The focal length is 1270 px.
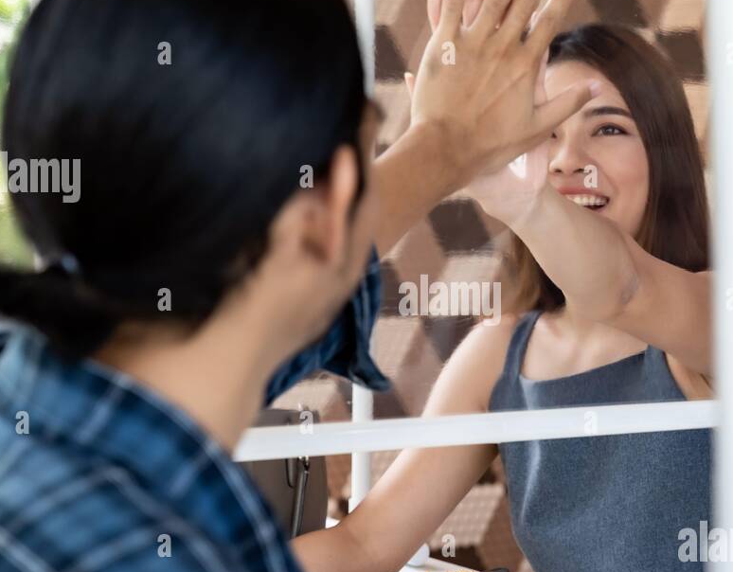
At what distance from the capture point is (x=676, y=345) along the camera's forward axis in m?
1.42

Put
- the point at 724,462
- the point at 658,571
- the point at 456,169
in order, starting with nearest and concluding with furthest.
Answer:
the point at 724,462
the point at 456,169
the point at 658,571

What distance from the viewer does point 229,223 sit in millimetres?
691

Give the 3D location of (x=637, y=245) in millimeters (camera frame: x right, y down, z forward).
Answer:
(295, -44, 1373)

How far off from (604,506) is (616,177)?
1.82 feet

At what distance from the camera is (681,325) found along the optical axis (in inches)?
55.1

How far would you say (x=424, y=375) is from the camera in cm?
141

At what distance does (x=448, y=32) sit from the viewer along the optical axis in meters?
1.31

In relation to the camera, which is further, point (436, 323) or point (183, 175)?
point (436, 323)

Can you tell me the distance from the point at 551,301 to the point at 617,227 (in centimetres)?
14

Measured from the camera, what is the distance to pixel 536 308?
148 centimetres

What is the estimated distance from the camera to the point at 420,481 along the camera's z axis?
1.88 m

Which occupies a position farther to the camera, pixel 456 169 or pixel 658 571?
pixel 658 571

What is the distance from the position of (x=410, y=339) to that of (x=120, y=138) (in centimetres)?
76

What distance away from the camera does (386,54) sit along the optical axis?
1370 millimetres

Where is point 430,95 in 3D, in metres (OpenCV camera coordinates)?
(0.07, -0.19, 1.30)

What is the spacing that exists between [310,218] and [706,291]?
791mm

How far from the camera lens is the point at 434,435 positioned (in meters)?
1.21

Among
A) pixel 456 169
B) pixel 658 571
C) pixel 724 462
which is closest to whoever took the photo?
pixel 724 462

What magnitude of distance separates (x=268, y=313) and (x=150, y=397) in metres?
0.09

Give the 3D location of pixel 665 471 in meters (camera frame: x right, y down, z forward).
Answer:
(0.41, 0.25, 1.71)

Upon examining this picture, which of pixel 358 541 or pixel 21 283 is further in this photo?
pixel 358 541

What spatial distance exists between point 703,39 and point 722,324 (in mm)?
758
